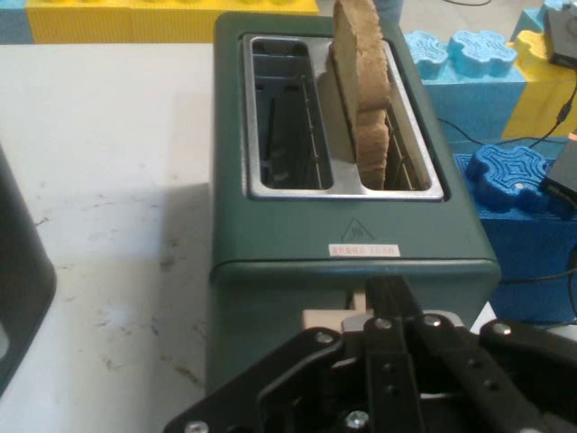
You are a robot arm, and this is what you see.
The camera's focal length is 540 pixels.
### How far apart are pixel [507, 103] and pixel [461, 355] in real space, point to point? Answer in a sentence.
Pixel [507, 103] and pixel [461, 355] are 1086 millimeters apart.

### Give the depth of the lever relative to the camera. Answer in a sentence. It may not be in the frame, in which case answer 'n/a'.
The camera sees the lever at a depth of 220 millimeters.

